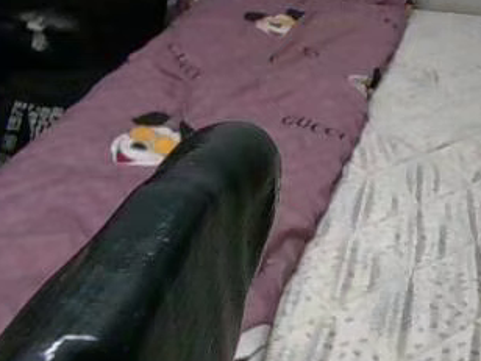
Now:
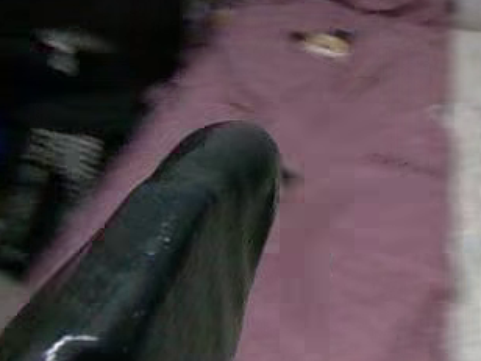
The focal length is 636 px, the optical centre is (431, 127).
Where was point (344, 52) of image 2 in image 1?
[290, 29]
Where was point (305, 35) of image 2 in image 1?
[260, 14]
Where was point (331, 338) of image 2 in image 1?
hidden
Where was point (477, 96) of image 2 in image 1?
[414, 69]
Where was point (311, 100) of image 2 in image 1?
[241, 71]
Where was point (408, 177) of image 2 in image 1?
[308, 136]
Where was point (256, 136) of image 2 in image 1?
on the gripper
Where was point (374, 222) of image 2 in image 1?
hidden
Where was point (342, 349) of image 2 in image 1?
hidden
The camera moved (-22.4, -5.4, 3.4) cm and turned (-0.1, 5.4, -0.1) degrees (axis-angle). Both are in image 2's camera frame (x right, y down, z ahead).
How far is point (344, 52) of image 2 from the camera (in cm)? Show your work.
In image 1: (290, 29)
Lens distortion: small
Corrected for the turn = (290, 29) rotated by (0.1, -5.4, 0.1) degrees = (226, 25)
Shift in x = 226 - 344 = -118 px
Pixels from centre = 226 - 431 = -205 px
Depth = (focal length * move right - pixels from centre * move ahead) / shift = (636 * (-22.4) - (-205) * 3.4) / (-118) = (-14246.4 - (-697)) / (-118) = -13549.4 / (-118) = 114.8 cm
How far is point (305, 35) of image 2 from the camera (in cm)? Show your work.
In image 1: (260, 14)
Lens distortion: small
Corrected for the turn = (260, 14) rotated by (0.1, -5.4, 0.1) degrees = (194, 9)
Shift in x = 194 - 305 = -111 px
Pixels from centre = 194 - 431 = -237 px
Depth = (focal length * move right - pixels from centre * move ahead) / shift = (636 * (-22.4) - (-237) * 3.4) / (-111) = (-14246.4 - (-805.8)) / (-111) = -13440.6 / (-111) = 121.1 cm
